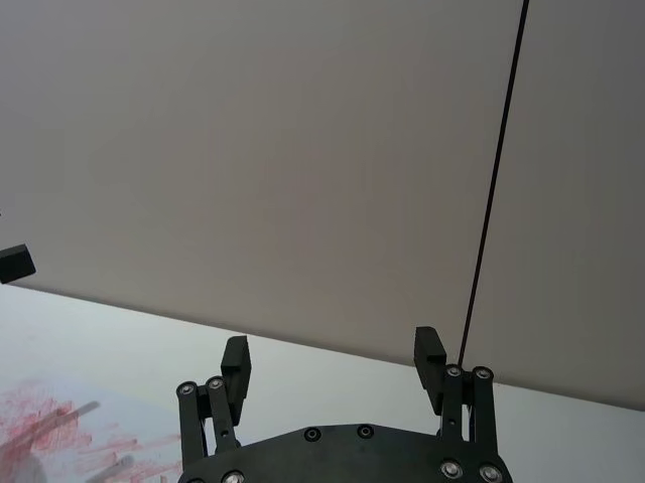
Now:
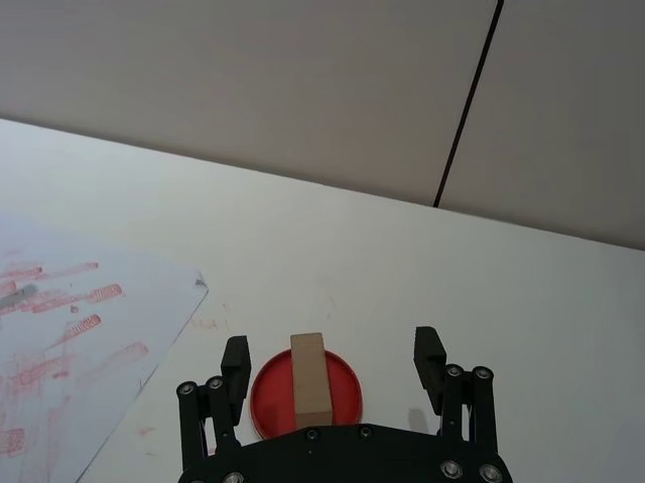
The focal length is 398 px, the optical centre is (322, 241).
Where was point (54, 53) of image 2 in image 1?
[144, 257]
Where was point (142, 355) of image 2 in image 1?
out of view
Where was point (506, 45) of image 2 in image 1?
[491, 260]
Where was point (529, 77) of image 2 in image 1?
[513, 282]
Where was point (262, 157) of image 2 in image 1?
[303, 336]
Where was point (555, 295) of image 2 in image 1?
[571, 468]
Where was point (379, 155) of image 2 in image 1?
[402, 336]
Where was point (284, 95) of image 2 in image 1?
[323, 290]
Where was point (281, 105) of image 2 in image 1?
[321, 297]
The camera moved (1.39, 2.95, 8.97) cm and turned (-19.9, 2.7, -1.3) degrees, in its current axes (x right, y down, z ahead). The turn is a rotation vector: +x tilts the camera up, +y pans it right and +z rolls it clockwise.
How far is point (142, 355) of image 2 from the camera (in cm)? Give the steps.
In image 1: out of view, so can't triangulate
Depth by eye ≈ 25.3 cm
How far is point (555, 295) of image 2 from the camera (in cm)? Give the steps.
In image 1: (571, 468)
Lens distortion: small
Without the rotation = (571, 468) rotated by (19.9, -2.7, 1.3) degrees = (515, 311)
Shift in x = 515 - 555 = -40 px
Pixels from centre = 515 - 322 = 193 px
Depth = (focal length * move right - pixels from centre * move ahead) / shift = (398 * 1.39 - 193 * 8.97) / (-40) = (553.22 - 1731.21) / (-40) = -1177.99 / (-40) = 29.4 cm
